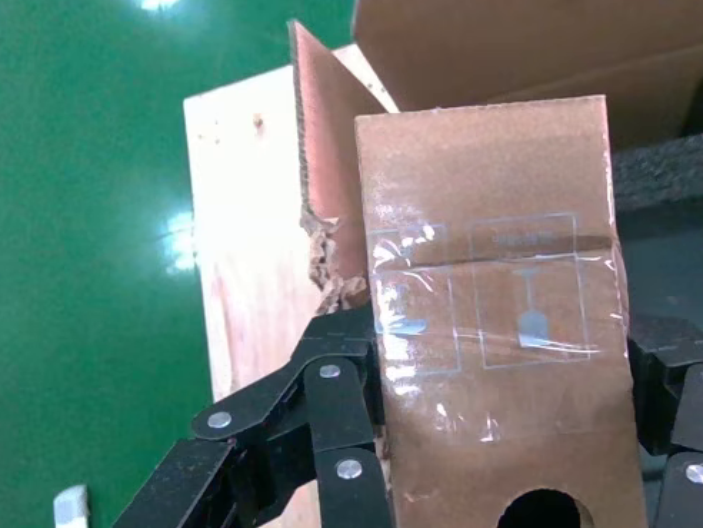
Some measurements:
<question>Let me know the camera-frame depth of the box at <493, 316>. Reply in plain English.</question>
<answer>Judging by eye, the box at <493, 316> is 5.2 in from the camera.</answer>
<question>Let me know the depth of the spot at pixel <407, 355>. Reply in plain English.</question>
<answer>Judging by eye, the spot at pixel <407, 355> is 5.3 in from the camera.</answer>
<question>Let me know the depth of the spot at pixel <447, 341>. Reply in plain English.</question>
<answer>Judging by eye, the spot at pixel <447, 341> is 5.2 in from the camera.</answer>
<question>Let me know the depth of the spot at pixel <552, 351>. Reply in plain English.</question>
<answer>Judging by eye, the spot at pixel <552, 351> is 5.1 in from the camera.</answer>
